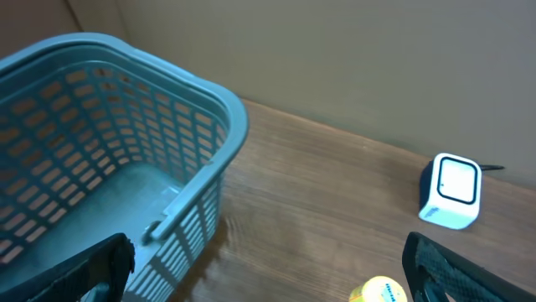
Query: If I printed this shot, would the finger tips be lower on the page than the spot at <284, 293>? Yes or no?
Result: No.
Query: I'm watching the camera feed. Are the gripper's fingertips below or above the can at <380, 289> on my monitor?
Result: Above.
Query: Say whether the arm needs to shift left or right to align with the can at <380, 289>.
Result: Right.
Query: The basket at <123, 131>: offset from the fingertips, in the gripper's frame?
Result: Left by 0.248 meters; down by 0.100 meters; forward by 0.360 meters.
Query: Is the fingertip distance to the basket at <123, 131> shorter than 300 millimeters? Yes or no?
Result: No.
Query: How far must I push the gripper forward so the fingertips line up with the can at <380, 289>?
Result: 0.183 meters.
